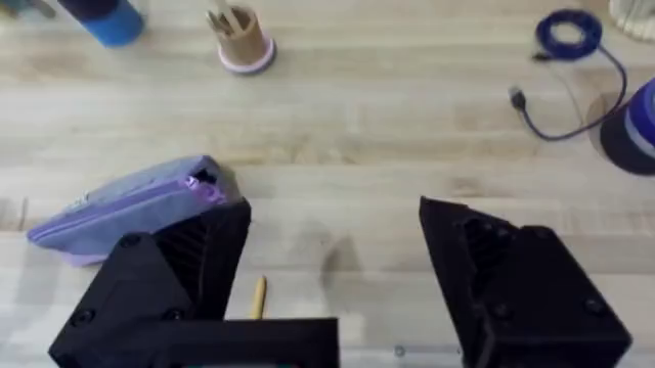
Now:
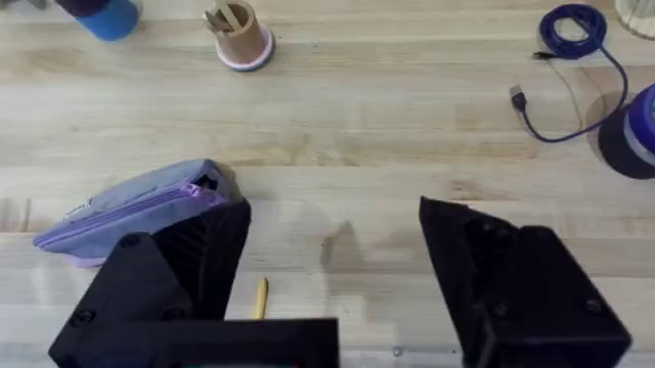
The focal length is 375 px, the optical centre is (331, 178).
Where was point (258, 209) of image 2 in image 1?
[258, 208]
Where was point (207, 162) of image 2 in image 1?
[206, 157]
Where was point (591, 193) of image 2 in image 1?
[594, 190]
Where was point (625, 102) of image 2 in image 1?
[624, 101]
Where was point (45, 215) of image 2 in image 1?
[42, 214]
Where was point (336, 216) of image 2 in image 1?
[336, 214]
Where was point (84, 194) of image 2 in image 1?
[82, 192]
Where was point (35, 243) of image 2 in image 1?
[29, 236]
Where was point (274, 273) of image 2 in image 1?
[273, 272]
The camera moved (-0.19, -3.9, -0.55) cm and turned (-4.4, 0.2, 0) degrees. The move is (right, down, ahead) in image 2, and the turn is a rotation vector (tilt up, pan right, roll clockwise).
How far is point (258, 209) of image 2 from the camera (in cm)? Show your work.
In image 1: (258, 208)
Lens distortion: small
Without the rotation = (258, 208) rotated by (4.4, -0.2, 0) degrees = (257, 179)
Parallax in y = 179 - 209 = -30 px
Pixels from centre = 179 - 178 = 1 px
Depth = (focal length * move down - pixels from centre * move ahead) / parallax = (375 * (-3.9) - 1 * (-0.55)) / (-30) = (-1462.5 - (-0.55)) / (-30) = -1461.95 / (-30) = 48.7 cm
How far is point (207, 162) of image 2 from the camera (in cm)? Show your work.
In image 1: (206, 157)
Lens distortion: small
Without the rotation = (206, 157) rotated by (4.4, -0.2, 0) degrees = (204, 128)
Parallax in y = 128 - 162 = -34 px
Pixels from centre = 128 - 178 = -50 px
Depth = (focal length * move down - pixels from centre * move ahead) / parallax = (375 * (-3.9) - (-50) * (-0.55)) / (-34) = (-1462.5 - 27.5) / (-34) = -1490 / (-34) = 43.8 cm
